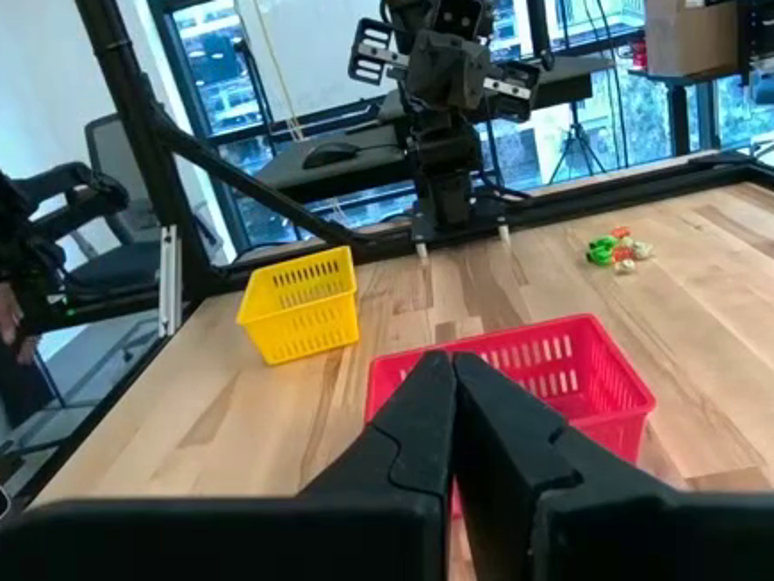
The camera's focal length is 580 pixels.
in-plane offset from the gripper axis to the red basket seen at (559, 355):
9.4 centimeters to the right / 13.0 centimeters down
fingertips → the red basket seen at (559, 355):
29.5 centimeters
